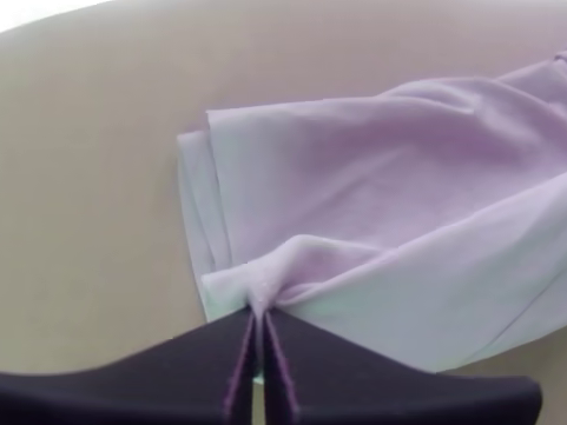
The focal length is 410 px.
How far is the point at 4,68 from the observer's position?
0.260m

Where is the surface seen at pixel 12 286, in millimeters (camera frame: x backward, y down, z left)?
(-216, 48, 173)

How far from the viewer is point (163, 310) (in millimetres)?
233

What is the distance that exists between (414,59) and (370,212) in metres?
0.167

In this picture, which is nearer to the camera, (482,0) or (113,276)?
(113,276)

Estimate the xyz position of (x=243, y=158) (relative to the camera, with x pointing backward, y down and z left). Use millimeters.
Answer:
(-258, -35, 25)

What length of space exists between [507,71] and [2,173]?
1.542 feet

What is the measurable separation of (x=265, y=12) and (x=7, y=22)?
0.822 ft

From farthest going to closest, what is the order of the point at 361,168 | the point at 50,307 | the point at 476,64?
the point at 476,64 → the point at 361,168 → the point at 50,307

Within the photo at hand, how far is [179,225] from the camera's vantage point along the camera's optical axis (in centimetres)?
25.1

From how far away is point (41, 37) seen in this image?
0.275m

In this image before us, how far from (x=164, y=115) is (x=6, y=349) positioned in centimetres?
19.3

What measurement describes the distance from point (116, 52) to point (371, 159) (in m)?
0.211

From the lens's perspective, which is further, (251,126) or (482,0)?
(482,0)

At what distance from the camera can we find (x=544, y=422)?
0.256 meters

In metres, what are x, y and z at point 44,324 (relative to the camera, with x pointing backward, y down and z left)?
(-0.214, 0.070, 0.147)

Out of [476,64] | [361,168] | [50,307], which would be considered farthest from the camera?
[476,64]

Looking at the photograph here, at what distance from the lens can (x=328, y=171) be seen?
0.266 metres

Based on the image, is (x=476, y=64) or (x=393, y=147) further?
(x=476, y=64)

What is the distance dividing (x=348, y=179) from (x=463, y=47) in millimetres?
222

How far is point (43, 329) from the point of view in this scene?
21.3 centimetres

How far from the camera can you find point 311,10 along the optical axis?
0.332 meters

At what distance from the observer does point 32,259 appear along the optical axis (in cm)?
22.4
